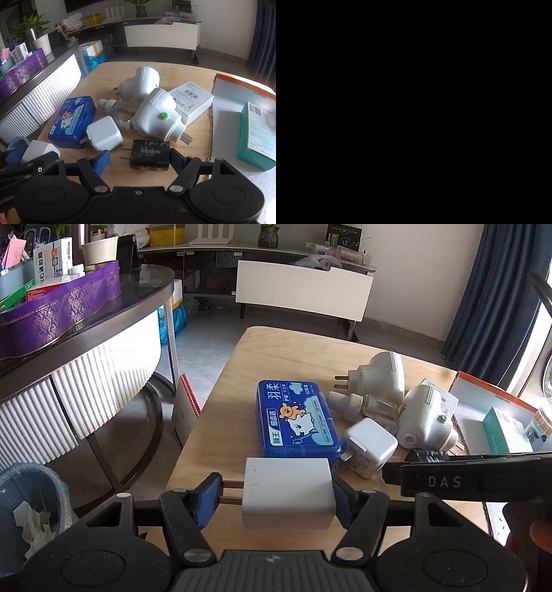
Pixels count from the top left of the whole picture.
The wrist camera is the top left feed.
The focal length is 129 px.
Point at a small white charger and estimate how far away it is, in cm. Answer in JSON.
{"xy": [103, 133], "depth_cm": 15.8}
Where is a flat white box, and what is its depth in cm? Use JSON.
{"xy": [191, 100], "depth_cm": 18.1}
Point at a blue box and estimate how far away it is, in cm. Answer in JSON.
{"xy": [72, 122], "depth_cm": 17.0}
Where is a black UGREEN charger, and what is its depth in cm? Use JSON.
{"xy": [149, 155], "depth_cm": 14.0}
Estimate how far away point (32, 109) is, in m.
0.368
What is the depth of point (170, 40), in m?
0.857
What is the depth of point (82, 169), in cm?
7.3
